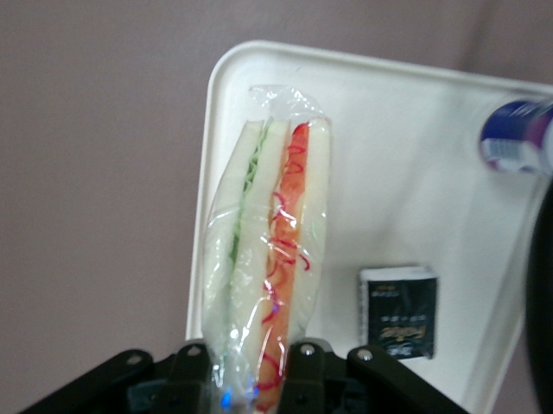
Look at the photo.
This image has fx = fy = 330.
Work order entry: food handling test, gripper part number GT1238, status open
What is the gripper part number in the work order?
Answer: GT1238
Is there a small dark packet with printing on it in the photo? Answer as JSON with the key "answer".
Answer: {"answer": true}
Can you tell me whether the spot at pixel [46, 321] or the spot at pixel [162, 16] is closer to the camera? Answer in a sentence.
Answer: In this photo, of the spot at pixel [46, 321] and the spot at pixel [162, 16], the one closer to the camera is the spot at pixel [162, 16].
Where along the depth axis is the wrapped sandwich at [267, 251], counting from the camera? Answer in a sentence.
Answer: The wrapped sandwich at [267, 251] is at a depth of 0.130m.
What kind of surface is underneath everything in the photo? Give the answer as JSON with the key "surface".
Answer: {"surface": "plain greyish-brown surface"}
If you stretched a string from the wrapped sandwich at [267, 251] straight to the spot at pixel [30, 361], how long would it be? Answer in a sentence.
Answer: Measured in 3D, the distance from the wrapped sandwich at [267, 251] to the spot at pixel [30, 361] is 0.294m.
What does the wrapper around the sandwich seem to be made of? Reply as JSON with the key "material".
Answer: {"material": "clear plastic"}
